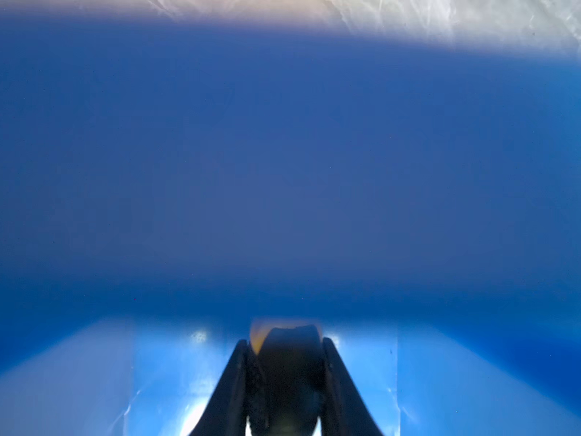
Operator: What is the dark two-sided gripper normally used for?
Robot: Grasping and holding objects
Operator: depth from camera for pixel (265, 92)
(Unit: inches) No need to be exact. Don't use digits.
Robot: Five inches
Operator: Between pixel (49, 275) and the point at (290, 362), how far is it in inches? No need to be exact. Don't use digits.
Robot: Five inches
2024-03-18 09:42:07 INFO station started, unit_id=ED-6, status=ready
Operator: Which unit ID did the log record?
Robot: ED-6
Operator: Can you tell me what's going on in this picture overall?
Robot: A wide, blurry blue shape fills most of the view, with a dark gripper reaching in from the bottom edge. Beyond it is a shiny, lighter blue area with bright reflections, and a strip of pale, marbled-looking surface shows along the top.
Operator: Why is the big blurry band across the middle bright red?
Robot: The big blurry band is actually blue, not red.
